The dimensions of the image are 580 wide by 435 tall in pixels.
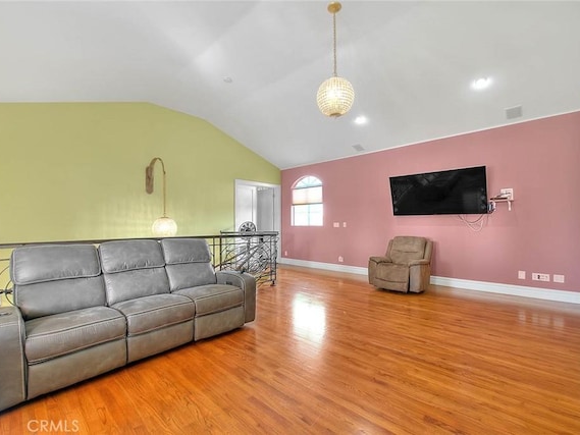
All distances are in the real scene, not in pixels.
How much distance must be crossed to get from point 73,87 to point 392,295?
6043mm

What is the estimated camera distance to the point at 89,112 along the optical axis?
16.5 feet

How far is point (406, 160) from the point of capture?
224 inches

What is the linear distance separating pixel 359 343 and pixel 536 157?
163 inches

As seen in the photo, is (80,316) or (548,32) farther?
(548,32)

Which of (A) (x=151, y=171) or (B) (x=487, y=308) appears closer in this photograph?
(B) (x=487, y=308)

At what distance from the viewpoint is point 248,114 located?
19.7 feet

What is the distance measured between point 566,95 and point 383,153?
289cm

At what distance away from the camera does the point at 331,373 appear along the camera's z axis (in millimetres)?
2241

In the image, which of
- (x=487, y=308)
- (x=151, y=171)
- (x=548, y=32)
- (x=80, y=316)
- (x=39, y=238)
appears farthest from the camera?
(x=151, y=171)

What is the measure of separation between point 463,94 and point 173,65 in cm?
443

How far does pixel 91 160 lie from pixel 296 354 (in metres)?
4.95

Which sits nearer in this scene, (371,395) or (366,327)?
(371,395)

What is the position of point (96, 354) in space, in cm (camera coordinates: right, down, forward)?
(-149, 105, 218)

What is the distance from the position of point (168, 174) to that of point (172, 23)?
3.23 metres

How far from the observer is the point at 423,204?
5.34 m

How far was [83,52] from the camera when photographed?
11.7 ft

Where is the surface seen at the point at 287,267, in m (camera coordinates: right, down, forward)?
(-0.04, 1.34, 7.48)

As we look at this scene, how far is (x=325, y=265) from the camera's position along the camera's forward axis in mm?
7172

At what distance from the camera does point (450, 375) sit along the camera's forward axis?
2185 millimetres

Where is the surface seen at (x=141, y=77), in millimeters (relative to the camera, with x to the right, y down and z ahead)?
(-2413, -2271, 4578)

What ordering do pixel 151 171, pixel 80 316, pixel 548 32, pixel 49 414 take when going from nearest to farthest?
pixel 49 414 < pixel 80 316 < pixel 548 32 < pixel 151 171

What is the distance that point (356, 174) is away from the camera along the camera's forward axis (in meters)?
6.57
